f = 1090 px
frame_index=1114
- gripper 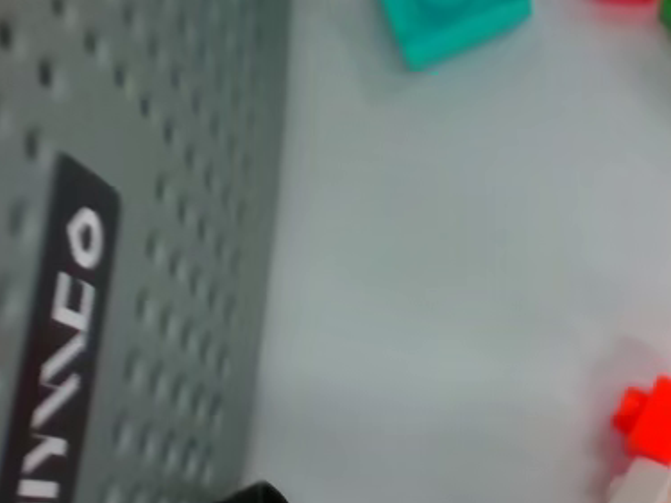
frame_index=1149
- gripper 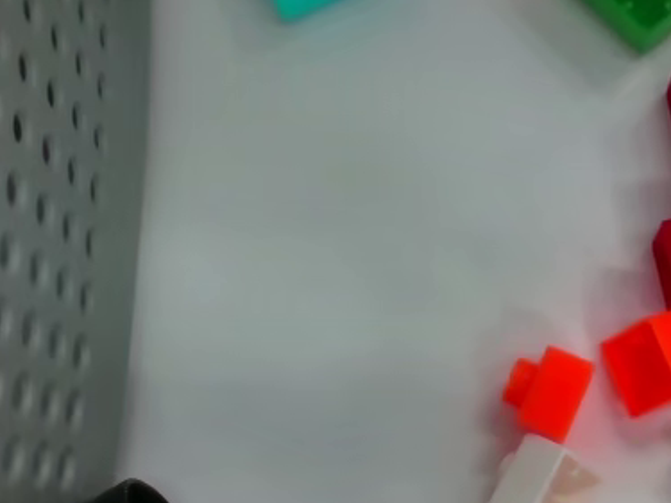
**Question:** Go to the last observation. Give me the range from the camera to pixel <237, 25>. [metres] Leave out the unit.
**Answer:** 0.248

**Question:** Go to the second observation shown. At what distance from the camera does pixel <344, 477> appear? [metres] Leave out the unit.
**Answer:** 0.218

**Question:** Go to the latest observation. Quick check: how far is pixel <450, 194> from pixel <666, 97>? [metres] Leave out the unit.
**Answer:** 0.048

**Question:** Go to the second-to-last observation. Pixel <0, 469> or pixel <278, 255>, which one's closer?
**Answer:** pixel <0, 469>

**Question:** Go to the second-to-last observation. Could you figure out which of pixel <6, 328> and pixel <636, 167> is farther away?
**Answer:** pixel <636, 167>

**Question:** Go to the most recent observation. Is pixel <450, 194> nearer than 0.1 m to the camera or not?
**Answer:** no

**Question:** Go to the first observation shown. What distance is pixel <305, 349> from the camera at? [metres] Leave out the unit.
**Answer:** 0.249

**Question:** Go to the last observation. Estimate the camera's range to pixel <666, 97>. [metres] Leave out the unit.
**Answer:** 0.227

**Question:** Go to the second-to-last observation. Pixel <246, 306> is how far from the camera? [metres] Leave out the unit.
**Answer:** 0.225

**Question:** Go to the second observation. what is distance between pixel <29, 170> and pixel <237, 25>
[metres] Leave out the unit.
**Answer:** 0.086

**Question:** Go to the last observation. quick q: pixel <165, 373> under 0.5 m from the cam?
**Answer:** yes

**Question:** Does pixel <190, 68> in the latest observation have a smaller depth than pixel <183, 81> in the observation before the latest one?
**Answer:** no

